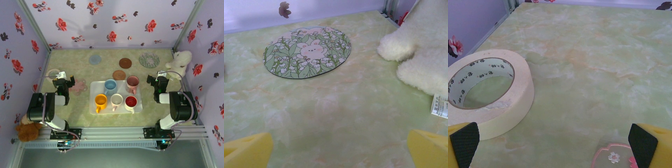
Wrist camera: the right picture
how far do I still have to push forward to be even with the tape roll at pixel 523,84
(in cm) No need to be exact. Roughly 8 cm.
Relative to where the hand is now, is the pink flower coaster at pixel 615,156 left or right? Right.
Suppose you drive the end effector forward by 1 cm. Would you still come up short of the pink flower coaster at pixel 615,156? Yes.
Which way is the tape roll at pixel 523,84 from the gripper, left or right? Left.
